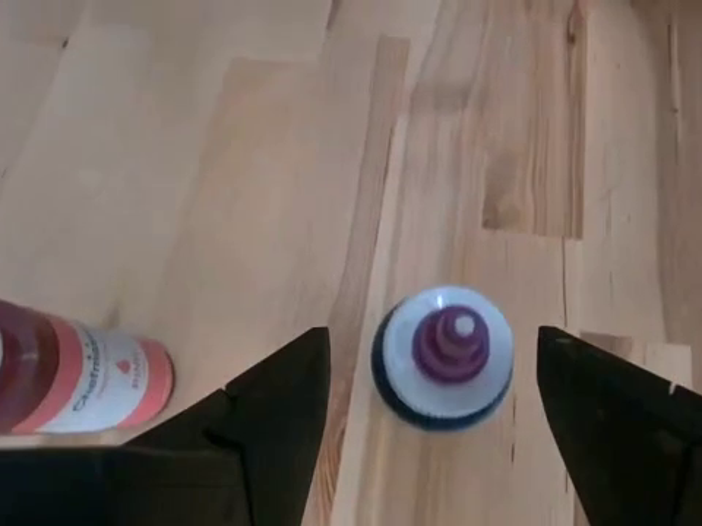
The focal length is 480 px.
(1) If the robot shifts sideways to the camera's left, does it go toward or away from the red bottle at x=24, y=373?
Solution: toward
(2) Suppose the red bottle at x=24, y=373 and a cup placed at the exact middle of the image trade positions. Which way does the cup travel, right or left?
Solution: left
